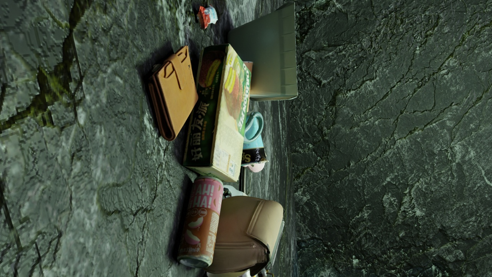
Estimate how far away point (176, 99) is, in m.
0.533
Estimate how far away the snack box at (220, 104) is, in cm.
66.9
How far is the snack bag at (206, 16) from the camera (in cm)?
72.6
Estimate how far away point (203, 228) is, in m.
0.572
